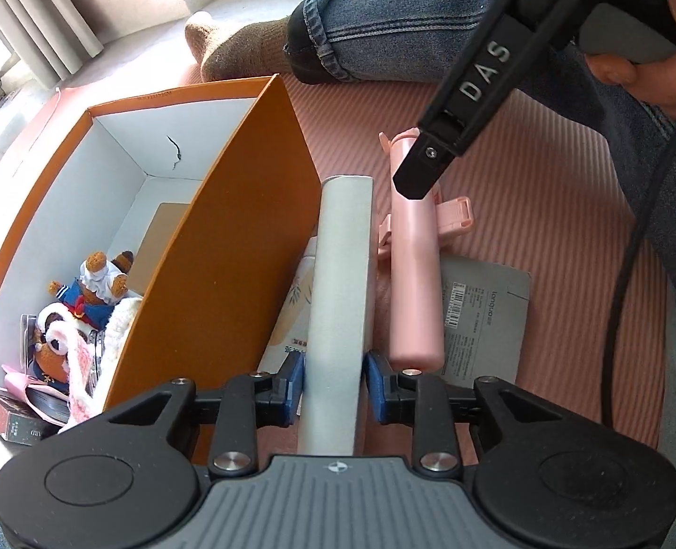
Input: Estimate how far the printed leaf seen at x=295, y=300 lies from the folding clip seen at x=415, y=267 in the physical scene. (Unit: centimeters)
Output: 8.3 centimeters.
Input: Does the camera see the ribbed pink mat seen at x=547, y=224 at a greater distance than the point at x=166, y=78?
Output: No.
Input: What's farther from the viewpoint: the printed leaf seen at x=295, y=300 or the orange box seen at x=222, y=262?
Output: The printed leaf.
Input: Let me know the depth of the barcode seen at x=455, y=306. (Unit: centimeters)
Output: 21.1 centimeters.
Input: In the actual world, the barcode seen at x=455, y=306 is how far from the orange box seen at x=222, y=262, in centimeters?
Output: 13.8 centimeters.
Input: Could you check if the long grey box seen at x=342, y=300 is closer to the camera than 9.4 centimeters?
Output: No.
Input: Please compare the point at x=244, y=122 and the point at x=537, y=251 and say which is nearer to the camera.
Output: The point at x=244, y=122.
Input: Estimate depth: the point at x=39, y=322. (Unit: centimeters)
Output: 21.2 centimeters.
